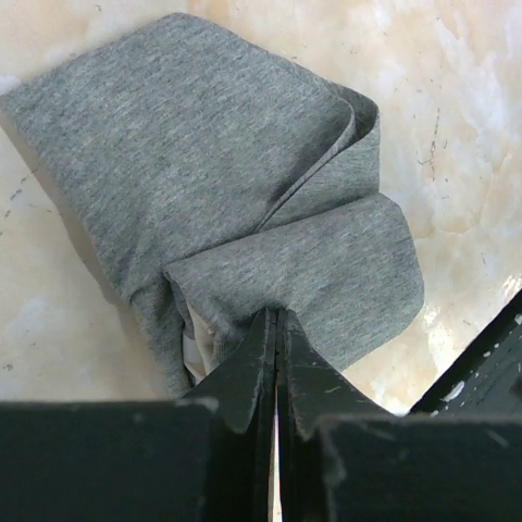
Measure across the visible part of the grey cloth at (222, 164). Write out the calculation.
Actual size ≈ 12.3 cm
Opposite edges: (141, 29), (344, 367)
Size in the image = √((344 − 141)² + (367 − 29)²) = 394 px
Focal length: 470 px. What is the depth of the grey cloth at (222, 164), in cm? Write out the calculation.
Depth = focal length × actual size ÷ size in the image = 470 × 12.3 ÷ 394 = 14.7 cm
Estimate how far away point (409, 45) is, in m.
0.20
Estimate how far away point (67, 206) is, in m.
0.13
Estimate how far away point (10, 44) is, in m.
0.12
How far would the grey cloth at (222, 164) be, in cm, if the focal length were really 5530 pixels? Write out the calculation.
Depth = focal length × actual size ÷ size in the image = 5530 × 12.3 ÷ 394 = 172.6 cm
